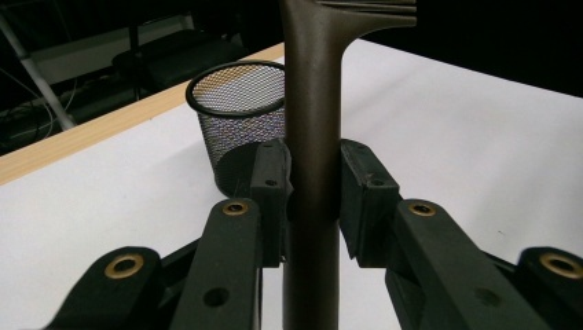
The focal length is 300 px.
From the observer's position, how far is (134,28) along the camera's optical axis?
0.826m

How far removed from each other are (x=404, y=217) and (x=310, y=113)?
0.037 meters

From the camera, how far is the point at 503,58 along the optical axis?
65.1 cm

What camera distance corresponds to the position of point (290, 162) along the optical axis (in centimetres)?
9.0

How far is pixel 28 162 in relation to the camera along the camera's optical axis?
0.358 meters

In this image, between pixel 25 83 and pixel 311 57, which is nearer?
pixel 311 57

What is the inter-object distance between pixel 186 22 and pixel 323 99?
172.7cm

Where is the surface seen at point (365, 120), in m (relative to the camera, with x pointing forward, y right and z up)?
(0.360, 0.088, 0.055)

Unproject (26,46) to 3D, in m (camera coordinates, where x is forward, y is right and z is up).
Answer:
(1.201, -1.072, 0.484)

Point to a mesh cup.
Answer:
(242,117)

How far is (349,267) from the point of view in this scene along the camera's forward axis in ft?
0.734

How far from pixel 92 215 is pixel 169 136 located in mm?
120

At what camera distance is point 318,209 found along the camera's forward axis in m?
0.094

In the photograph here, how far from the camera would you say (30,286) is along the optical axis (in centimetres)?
22.2

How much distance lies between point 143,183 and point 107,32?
1.391 metres

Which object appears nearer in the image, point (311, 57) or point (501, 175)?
point (311, 57)

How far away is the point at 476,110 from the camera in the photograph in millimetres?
365

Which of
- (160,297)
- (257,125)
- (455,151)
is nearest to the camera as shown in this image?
(160,297)
